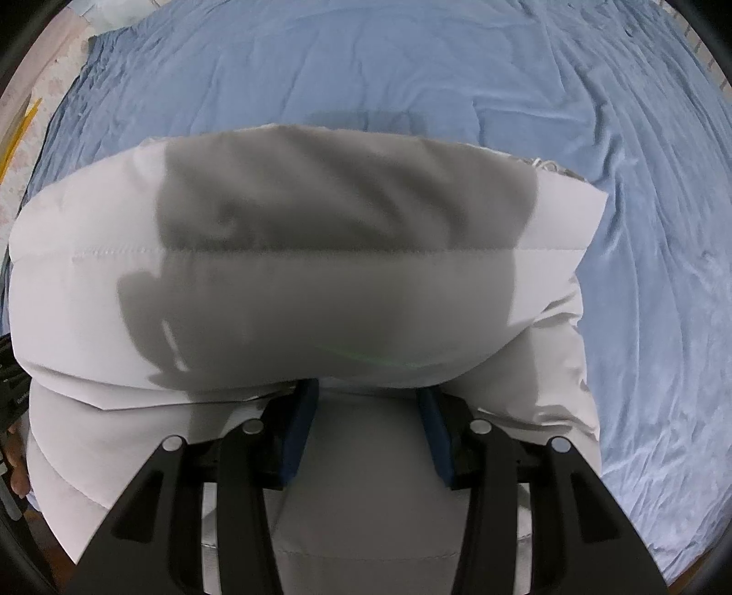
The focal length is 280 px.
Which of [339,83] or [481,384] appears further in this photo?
[339,83]

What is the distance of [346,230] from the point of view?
61mm

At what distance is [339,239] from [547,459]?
85 mm

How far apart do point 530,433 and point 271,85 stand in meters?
0.313

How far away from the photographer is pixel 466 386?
0.102m

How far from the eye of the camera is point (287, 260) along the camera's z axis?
63 millimetres

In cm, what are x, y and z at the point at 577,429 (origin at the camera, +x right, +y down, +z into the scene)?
(8.4, 4.8, 8.2)

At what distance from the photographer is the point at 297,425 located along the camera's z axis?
8.5cm

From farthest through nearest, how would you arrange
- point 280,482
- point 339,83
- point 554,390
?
point 339,83, point 554,390, point 280,482

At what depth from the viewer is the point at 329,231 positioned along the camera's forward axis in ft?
0.200

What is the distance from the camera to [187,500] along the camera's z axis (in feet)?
0.171

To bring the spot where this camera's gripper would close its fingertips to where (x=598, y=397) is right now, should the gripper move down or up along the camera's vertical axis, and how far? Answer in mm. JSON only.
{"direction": "down", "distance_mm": 27}

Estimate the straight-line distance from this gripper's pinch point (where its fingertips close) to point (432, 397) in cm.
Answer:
4.0

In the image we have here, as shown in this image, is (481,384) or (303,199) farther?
(481,384)

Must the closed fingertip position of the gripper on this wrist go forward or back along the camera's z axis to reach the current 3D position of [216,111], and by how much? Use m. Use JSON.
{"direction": "forward", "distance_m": 0.076}

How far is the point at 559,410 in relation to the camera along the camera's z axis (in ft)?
0.275

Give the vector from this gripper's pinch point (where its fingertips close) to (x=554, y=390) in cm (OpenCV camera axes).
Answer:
(7.0, -0.5, -4.2)

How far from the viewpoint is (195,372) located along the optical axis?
3.19 inches

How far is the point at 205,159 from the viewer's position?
4.8 cm

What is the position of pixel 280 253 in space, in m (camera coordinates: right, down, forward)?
(-0.020, -0.012, 0.062)

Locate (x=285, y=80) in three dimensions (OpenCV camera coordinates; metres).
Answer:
(-0.074, -0.209, 0.193)

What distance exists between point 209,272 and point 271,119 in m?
0.209

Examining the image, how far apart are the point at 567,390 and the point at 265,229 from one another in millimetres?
115

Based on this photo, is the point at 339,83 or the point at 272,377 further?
the point at 339,83

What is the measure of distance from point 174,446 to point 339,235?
0.080 meters

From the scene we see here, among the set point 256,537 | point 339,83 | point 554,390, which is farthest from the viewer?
point 339,83

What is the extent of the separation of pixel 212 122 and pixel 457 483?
0.322 metres
